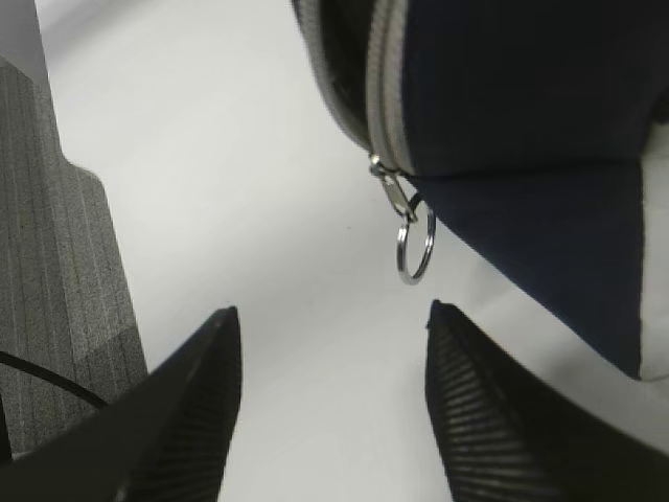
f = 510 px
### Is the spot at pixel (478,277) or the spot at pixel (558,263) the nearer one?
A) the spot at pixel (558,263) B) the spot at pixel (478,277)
A)

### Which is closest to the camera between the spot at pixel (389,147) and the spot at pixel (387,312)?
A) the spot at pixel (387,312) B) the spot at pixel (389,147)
B)

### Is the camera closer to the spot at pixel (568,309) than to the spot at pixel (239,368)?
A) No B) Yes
A)

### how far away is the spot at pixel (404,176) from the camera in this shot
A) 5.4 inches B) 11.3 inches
A)

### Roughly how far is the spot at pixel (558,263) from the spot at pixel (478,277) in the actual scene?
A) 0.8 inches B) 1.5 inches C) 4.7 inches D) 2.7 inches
D)

